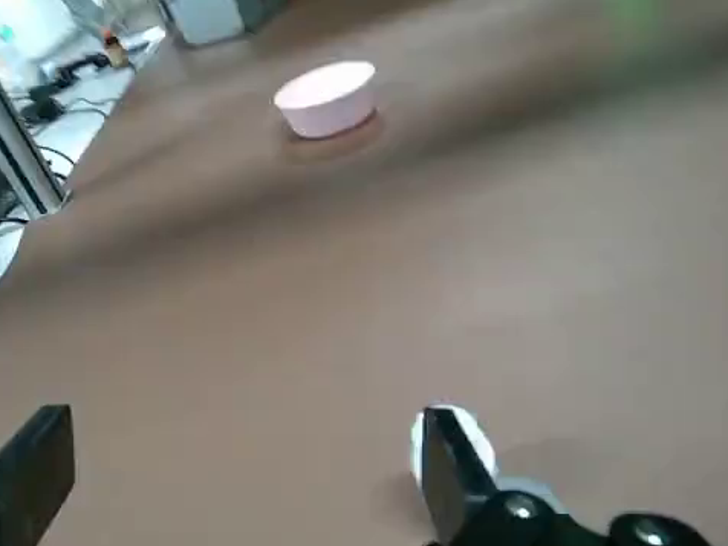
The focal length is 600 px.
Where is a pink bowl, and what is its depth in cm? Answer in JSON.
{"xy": [323, 103], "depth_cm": 64.0}
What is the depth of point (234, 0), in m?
1.245
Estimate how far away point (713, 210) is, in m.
0.368
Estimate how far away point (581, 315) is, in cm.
33.5
